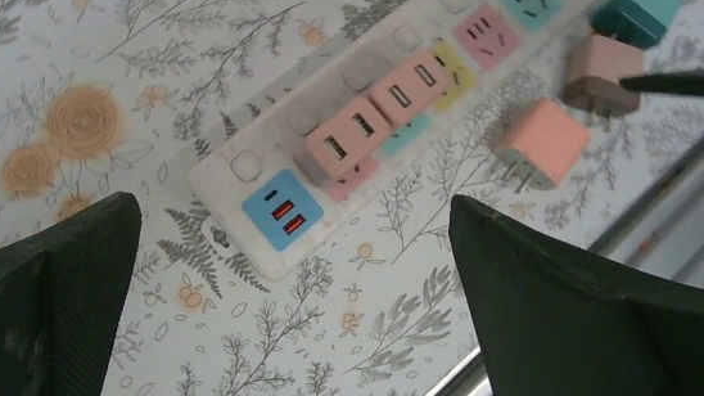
[request] Toward which side of the frame must the blue USB outlet near (283, 211) be moved to get to the salmon plug near (544, 145)? Say left or right.
[reply] Right.
[request] what move in the camera's directions, left/right, up/down and forward/back, gets the salmon plug near (544, 145) to where the teal plug near (639, 8) is? Report lengths in millimetres. A rough figure will do.
[reply] Right: 80 mm, then up: 93 mm, then forward: 28 mm.
[request] which direction does the brownish-pink plug near (601, 76) need to be dragged to reach the blue USB outlet near (283, 211), right or left?
[reply] Left.
